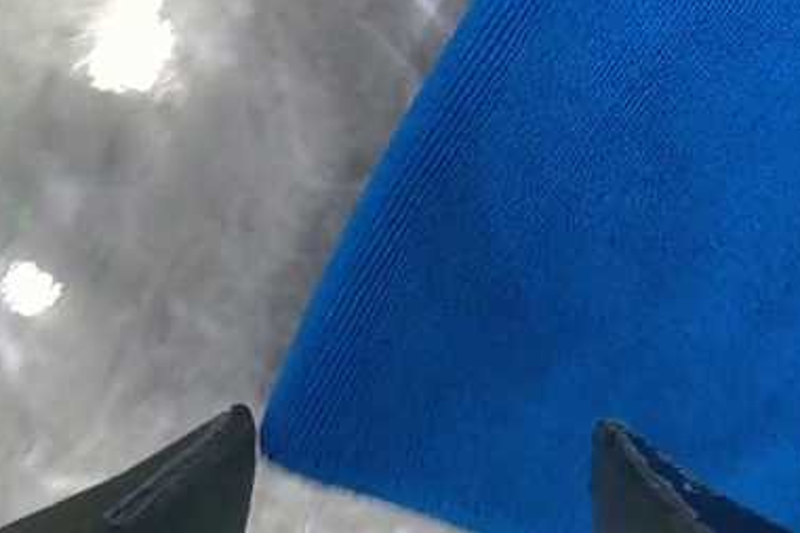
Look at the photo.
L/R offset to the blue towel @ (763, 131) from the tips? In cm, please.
Should be 6.6 centimetres to the right.

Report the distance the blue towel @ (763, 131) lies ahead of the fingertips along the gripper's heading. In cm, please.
5.4 centimetres ahead.

